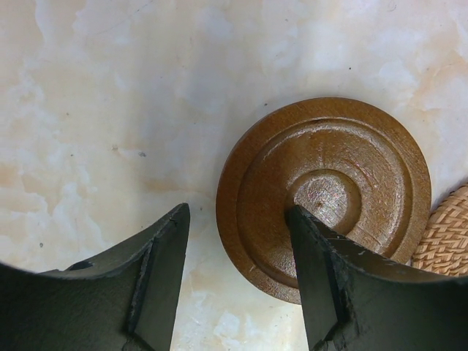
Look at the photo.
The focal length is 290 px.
Give me the side offset to the woven coaster at (441,254), measured from the fingertips. Looks like 11.1 centimetres right.
Checking alignment with the wooden coaster at (335,156): does the arm go left or right? It's right for the wooden coaster at (335,156).
How far in front of the end effector tip, along its axis, is the wooden coaster at (335,156)? Approx. 1.8 centimetres.
